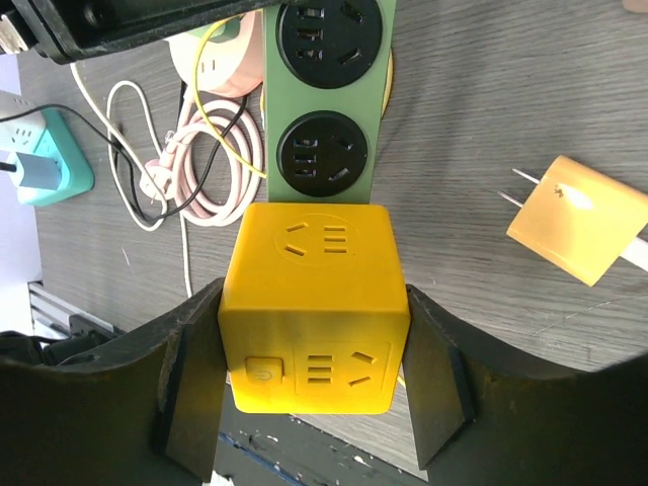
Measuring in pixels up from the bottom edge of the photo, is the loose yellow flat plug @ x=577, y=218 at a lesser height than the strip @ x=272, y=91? Yes
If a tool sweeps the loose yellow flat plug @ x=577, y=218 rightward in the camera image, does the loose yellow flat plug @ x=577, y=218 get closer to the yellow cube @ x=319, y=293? No
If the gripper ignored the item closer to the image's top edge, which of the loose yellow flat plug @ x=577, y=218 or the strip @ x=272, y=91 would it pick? The loose yellow flat plug
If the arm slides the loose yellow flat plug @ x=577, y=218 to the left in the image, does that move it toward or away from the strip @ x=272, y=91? Toward
